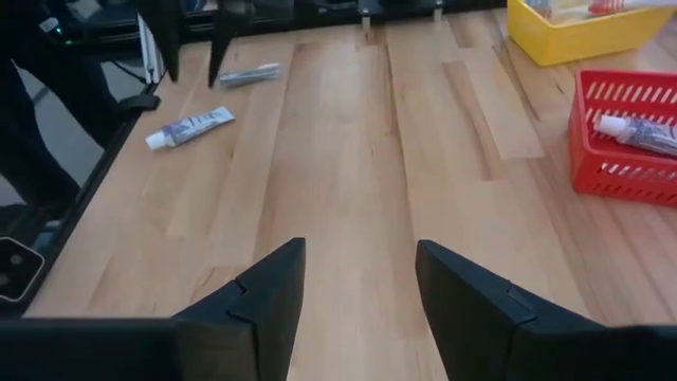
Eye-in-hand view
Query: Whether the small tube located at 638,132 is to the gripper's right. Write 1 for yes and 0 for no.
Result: 1
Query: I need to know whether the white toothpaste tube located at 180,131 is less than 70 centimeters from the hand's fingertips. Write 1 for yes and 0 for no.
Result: 1
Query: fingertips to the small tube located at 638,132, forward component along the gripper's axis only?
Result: 20.6 centimeters
